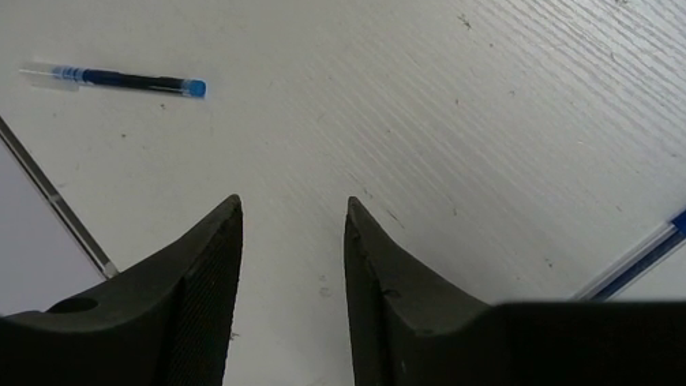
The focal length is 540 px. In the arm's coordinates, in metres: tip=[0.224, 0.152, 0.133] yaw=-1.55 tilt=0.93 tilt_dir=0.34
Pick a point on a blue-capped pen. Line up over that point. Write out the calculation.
Blue-capped pen: at (683, 229)
Going straight down, the gripper lands at: (400, 178)
Error right in the picture ≈ 0.118 m
Error up in the picture ≈ -0.016 m
Picture right, in the arm's axes = (cos(yaw), sin(yaw)) = (cos(-1.55), sin(-1.55)) = (0.021, -1.000)
Picture up, in the arm's axes = (-sin(yaw), cos(yaw)) = (1.000, 0.021)
Move = error right × picture right + error up × picture up = 0.118 × (0.021, -1.000) + (-0.016) × (1.000, 0.021) = (-0.014, -0.118) m
New position = tip + move = (0.224, 0.152) + (-0.014, -0.118) = (0.210, 0.034) m
Distance to move = √((-0.014)² + (-0.118)²) = 0.119 m
Lined up before the move (within 0.02 m)? 0.119 ≥ 0.02, so no
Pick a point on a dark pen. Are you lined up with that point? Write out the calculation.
Dark pen: at (119, 78)
Going straight down, the gripper lands at: (400, 178)
Error right in the picture ≈ -0.175 m
Error up in the picture ≈ 0.055 m
Picture right, in the arm's axes = (cos(yaw), sin(yaw)) = (cos(-1.55), sin(-1.55)) = (0.021, -1.000)
Picture up, in the arm's axes = (-sin(yaw), cos(yaw)) = (1.000, 0.021)
Move = error right × picture right + error up × picture up = -0.175 × (0.021, -1.000) + 0.055 × (1.000, 0.021) = (0.051, 0.176) m
New position = tip + move = (0.224, 0.152) + (0.051, 0.176) = (0.275, 0.328) m
Distance to move = √(0.051² + 0.176²) = 0.183 m
Lined up (within 0.02 m)? 0.183 ≥ 0.02, so no
